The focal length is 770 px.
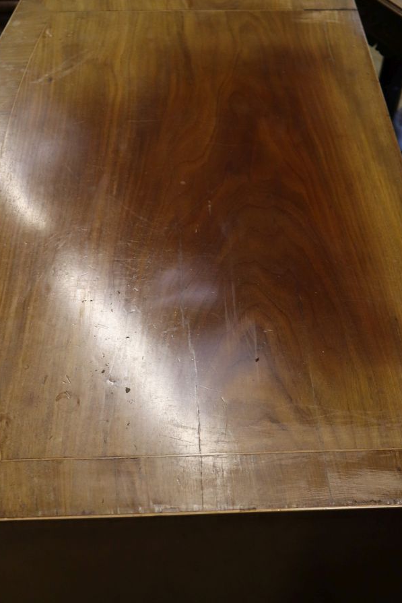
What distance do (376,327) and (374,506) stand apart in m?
0.22

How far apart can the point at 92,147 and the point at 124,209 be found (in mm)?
130

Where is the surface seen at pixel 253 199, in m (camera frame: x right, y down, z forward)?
(0.07, -0.13, 1.02)

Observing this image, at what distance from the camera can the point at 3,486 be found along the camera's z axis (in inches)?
29.7

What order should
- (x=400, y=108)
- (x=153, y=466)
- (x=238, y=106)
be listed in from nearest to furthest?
(x=153, y=466), (x=238, y=106), (x=400, y=108)

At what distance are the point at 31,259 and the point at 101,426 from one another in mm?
250

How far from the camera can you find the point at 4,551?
816mm

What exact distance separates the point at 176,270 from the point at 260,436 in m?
0.24

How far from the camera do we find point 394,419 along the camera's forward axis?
0.82m

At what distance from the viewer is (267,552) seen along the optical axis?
2.78 feet

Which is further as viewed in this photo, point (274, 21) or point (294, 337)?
point (274, 21)

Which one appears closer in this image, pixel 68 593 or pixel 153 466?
pixel 153 466

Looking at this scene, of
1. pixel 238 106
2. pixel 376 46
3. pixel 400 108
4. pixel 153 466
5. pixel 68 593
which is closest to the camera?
pixel 153 466

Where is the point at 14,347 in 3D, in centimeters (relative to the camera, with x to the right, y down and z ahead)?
(-21, 5, 85)

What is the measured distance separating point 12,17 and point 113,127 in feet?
1.04

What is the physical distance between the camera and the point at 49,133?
42.6 inches

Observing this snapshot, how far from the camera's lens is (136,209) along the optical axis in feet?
3.28

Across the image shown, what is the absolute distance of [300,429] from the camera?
2.64 feet

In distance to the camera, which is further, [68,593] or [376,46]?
[376,46]

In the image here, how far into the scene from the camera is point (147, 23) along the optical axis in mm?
1256

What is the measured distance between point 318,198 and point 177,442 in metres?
0.41

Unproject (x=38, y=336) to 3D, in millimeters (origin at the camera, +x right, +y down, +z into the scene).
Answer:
(-181, 39, 858)

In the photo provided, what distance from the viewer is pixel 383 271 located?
3.11 ft
